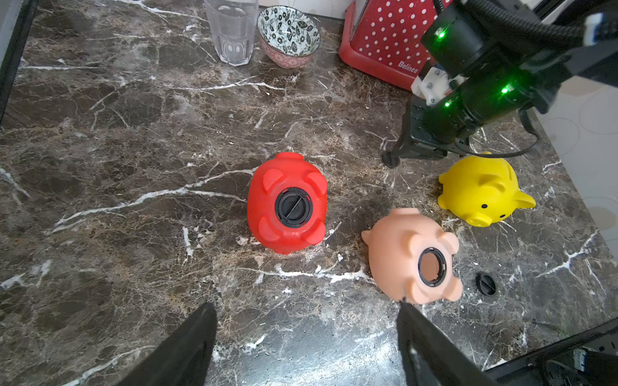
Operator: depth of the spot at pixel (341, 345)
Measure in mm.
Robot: 299mm
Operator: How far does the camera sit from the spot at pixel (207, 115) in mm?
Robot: 362mm
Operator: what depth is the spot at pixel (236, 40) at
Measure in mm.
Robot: 369mm
